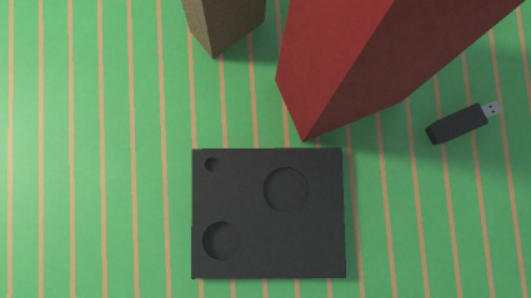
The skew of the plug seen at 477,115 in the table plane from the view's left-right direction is 24°.
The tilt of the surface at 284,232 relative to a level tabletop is 0°.
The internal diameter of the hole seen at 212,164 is 9 millimetres.
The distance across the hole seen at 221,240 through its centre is 24 millimetres.
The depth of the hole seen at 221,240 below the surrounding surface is 6 millimetres.
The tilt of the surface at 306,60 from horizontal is 90°.
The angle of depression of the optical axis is 79°.
